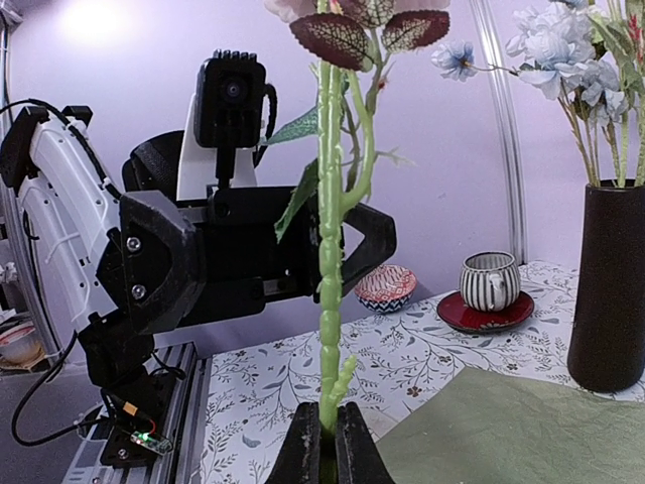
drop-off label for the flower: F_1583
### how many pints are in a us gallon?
8 pints

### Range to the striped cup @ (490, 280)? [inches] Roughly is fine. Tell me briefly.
The striped cup @ (490, 280) appears at a camera distance of 18 inches.

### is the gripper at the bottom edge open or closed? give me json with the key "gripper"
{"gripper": "closed"}

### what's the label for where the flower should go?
the flower should go to F_1583.

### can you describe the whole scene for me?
a gripper at the bottom of the view is holding a green flower stem upright, with another black and white robot arm on the left. behind it is a table with a leafy floral-print cover, holding a striped cup on a red saucer, a patterned bowl, a greenish sheet and a dark vase of pale blue flowers. the wall behind looks pale purple.

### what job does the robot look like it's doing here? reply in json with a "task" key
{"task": "handling an artificial flower, maybe arranging flowers"}

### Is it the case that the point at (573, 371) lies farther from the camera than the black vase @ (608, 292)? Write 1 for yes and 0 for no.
1

